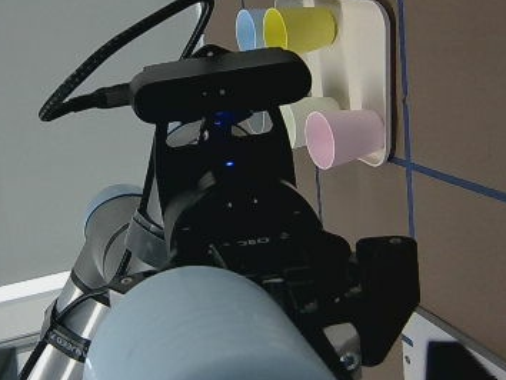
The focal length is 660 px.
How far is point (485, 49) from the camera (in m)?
0.68
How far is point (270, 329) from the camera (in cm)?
17.3
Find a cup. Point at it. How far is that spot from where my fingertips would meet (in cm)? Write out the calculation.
Where the fingertips would meet: at (217, 359), depth: about 16.0 cm
Cup: at (342, 137), depth: about 84.5 cm
Ahead = object depth - fingertip depth = 84.5 - 16.0 = 68.5 cm
Right of the fingertips: about 20.9 cm
Down from the fingertips: about -3.5 cm
Total distance = sqrt(ahead^2 + right^2 + down^2) = sqrt(68.5^2 + 20.9^2 + (-3.5)^2) = 71.7 cm
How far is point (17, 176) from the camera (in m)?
2.36
